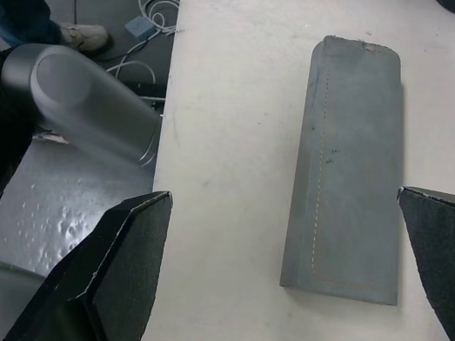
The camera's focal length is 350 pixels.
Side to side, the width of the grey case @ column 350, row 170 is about 0.06 m.
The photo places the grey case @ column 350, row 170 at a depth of 0.19 m.
